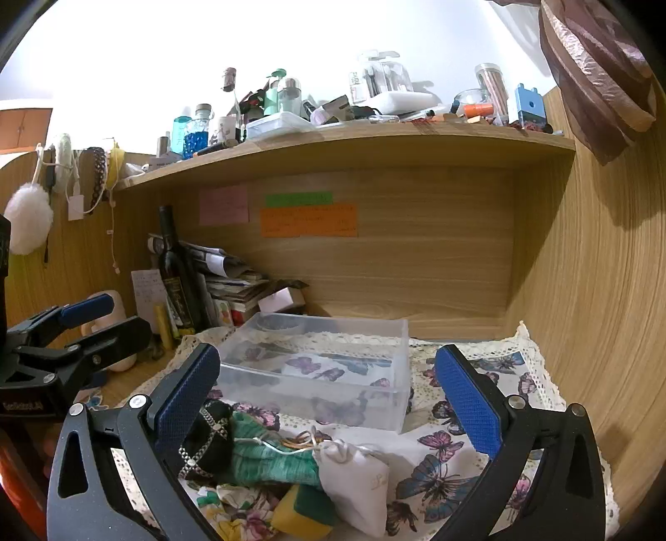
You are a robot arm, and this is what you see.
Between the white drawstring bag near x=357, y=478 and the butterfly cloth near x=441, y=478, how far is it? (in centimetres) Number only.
10.0
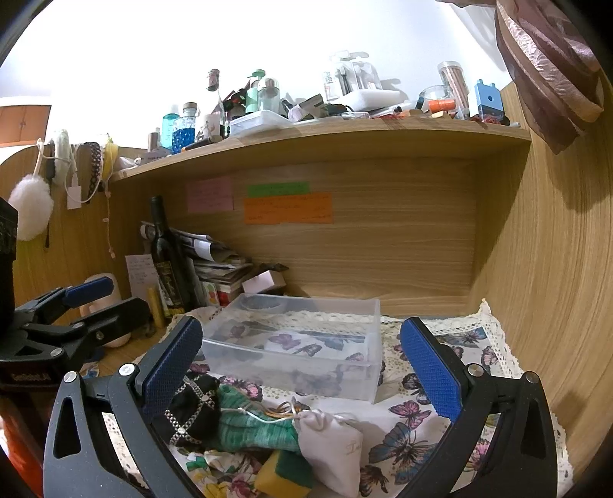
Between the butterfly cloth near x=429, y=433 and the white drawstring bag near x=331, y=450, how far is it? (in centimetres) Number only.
12.7
